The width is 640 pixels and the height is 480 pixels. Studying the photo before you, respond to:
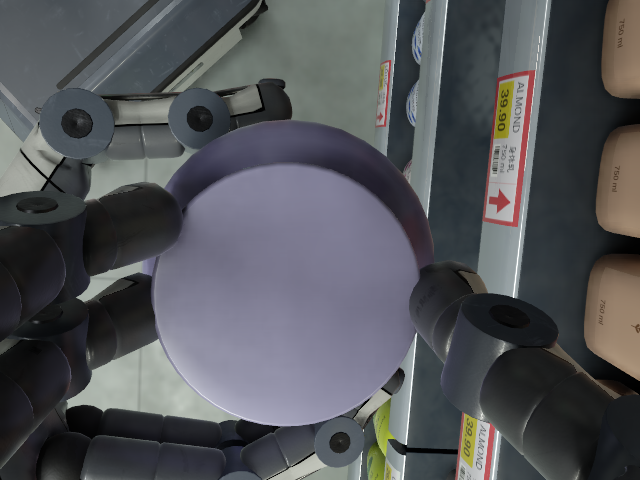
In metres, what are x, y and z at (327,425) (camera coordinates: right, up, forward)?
(0.002, -0.056, 0.168)

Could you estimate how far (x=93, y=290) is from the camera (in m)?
1.14

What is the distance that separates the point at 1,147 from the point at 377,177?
1.16 m

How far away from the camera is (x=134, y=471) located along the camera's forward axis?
156mm

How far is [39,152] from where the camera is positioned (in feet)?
0.51

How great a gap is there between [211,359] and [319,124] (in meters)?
0.07

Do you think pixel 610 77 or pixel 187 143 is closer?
pixel 187 143

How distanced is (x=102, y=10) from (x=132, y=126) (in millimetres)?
788

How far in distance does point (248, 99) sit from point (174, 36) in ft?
2.55

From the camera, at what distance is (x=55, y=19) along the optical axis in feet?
2.72

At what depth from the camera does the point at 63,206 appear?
10.0cm

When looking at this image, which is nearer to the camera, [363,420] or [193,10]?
[363,420]

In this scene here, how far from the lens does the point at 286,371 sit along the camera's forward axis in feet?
0.41

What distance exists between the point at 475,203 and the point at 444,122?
113mm

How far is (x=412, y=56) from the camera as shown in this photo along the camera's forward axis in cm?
99.4

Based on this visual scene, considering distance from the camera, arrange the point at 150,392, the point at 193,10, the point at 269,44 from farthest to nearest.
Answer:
1. the point at 150,392
2. the point at 269,44
3. the point at 193,10

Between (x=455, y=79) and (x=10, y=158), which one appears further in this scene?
(x=10, y=158)

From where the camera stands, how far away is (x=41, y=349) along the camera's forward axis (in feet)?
0.33

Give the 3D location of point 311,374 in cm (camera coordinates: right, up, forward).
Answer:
(-0.2, -3.0, 12.5)

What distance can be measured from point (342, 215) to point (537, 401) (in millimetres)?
53

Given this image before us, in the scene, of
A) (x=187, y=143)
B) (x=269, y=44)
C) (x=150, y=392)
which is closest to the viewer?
(x=187, y=143)

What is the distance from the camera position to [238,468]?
163 mm

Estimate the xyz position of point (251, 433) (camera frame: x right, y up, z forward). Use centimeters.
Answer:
(-2.3, -6.6, 18.8)
